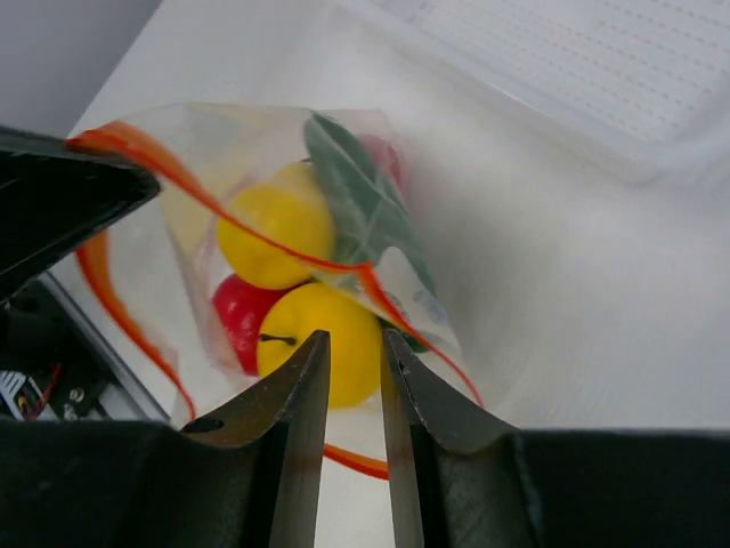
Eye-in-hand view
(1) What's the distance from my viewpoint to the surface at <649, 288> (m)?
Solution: About 0.287 m.
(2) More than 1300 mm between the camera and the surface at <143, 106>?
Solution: No.
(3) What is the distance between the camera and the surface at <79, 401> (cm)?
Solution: Looks like 44.0 cm.
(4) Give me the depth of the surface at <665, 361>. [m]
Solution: Estimated at 0.273 m.
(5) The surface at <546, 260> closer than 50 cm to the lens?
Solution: Yes.
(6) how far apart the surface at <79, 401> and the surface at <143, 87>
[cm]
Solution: My estimate is 38.8 cm.
